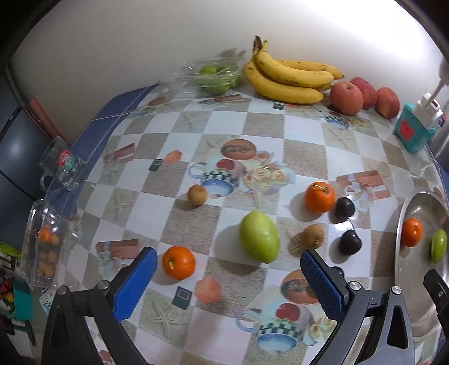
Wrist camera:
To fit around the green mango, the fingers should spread 4 cm.
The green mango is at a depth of 15 cm.
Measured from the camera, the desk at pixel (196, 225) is 20 cm away.
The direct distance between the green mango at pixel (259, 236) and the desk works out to 8 cm.
